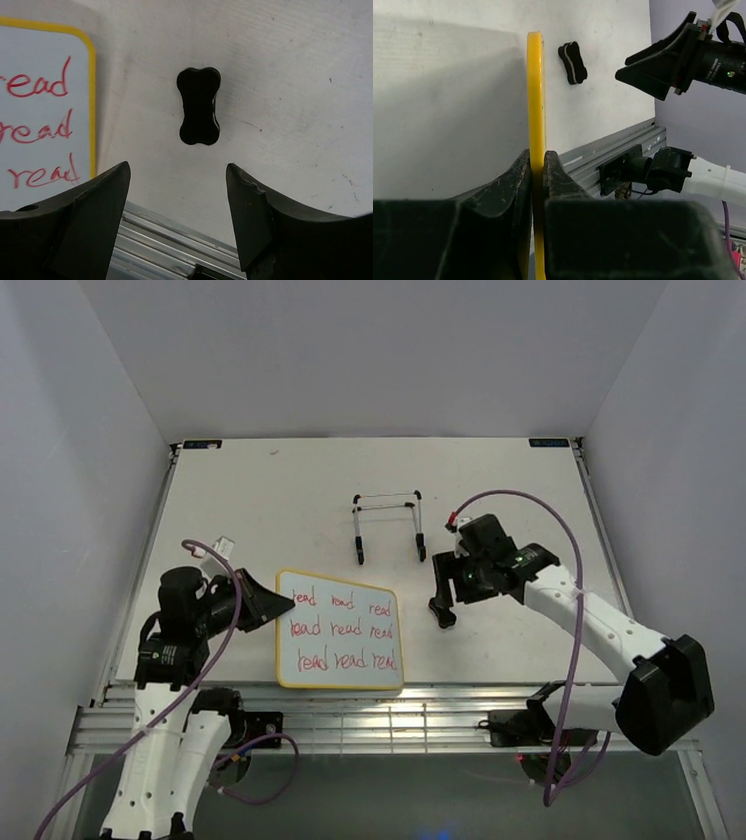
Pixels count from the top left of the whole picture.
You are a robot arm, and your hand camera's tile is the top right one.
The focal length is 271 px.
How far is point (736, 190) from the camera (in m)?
0.486
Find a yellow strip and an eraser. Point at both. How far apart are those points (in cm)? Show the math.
Yellow strip: pixel (535, 89), depth ≈ 10.9 cm
Eraser: pixel (573, 62), depth ≈ 46.6 cm
Gap across the image ≈ 10.4 cm
Depth gap = 46.6 - 10.9 = 35.7 cm
Straight-line distance = sqrt(gap across the image^2 + depth gap^2) = sqrt(10.4^2 + 35.7^2) = 37.2 cm
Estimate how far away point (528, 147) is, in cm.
41.4
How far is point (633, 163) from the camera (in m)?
0.607
